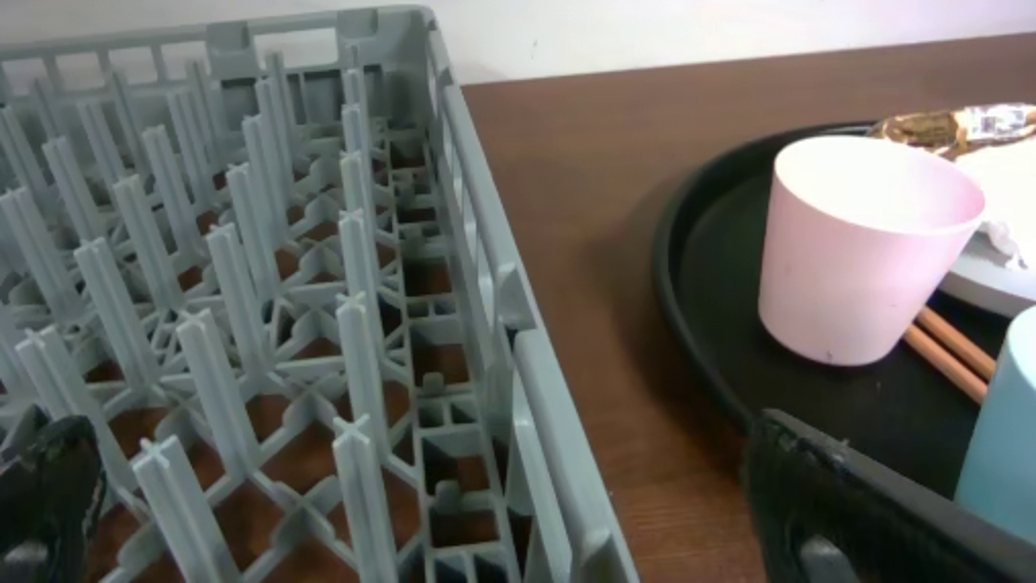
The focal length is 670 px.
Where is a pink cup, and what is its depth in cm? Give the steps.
Location: (877, 205)
Edge pixels: (855, 365), (885, 142)
Size in pixels = sqrt((885 - 855)**2 + (365 - 142)**2) = 225 px
True size ~ 10.1 cm
Distance from the camera = focal length * true size / size in pixels = 670 * 10.1 / 225 = 30.1 cm
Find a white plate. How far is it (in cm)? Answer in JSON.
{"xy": [1004, 289], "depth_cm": 33.0}
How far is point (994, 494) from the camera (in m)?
0.20
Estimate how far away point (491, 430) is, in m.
0.26
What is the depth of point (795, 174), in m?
0.29
